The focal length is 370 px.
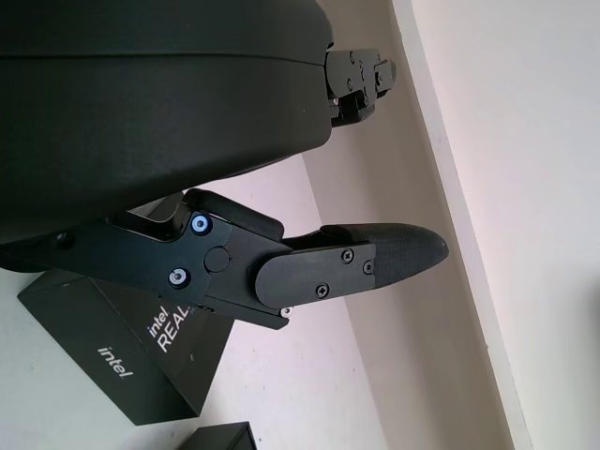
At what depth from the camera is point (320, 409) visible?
1.264ft

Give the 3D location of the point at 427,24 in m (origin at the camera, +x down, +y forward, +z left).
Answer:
(-0.271, 0.501, -0.175)

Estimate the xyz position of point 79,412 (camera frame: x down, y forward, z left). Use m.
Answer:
(0.082, 0.156, 0.095)

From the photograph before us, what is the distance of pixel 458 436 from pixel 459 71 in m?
0.572

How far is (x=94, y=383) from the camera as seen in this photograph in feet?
0.542

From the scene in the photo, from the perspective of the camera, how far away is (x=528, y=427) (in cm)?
58.1

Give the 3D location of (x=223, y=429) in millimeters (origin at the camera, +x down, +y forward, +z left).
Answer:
(114, 201, 42)

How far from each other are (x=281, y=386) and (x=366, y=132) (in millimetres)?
371

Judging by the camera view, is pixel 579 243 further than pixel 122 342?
Yes

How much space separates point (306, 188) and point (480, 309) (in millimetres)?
318

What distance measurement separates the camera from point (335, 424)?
41.1cm

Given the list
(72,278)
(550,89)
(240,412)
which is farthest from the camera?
(550,89)

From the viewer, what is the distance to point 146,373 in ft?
0.527

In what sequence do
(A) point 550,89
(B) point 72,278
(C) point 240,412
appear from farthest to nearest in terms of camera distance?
(A) point 550,89 → (C) point 240,412 → (B) point 72,278

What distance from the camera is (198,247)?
0.257ft

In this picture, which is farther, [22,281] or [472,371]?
[472,371]

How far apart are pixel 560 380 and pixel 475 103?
1.436ft

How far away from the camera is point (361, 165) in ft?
1.812

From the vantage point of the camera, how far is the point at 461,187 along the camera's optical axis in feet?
1.732

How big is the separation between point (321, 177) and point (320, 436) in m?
0.348

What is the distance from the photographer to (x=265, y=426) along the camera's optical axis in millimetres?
283

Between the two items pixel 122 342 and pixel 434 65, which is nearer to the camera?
pixel 122 342

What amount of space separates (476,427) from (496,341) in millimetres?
159
